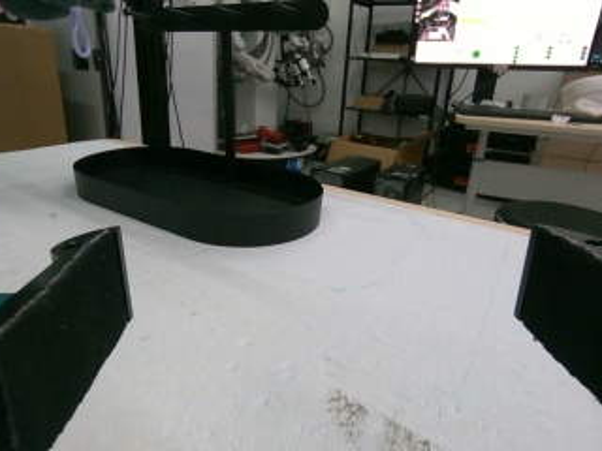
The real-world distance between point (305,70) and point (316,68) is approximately 0.31 m.
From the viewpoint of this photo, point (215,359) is 0.21 m away.
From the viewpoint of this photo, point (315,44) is 3.11 m away.
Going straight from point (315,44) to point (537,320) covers 3.33 m.
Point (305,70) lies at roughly 2.97 m from the camera.
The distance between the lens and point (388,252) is 0.34 m.
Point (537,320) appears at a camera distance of 0.09 m.
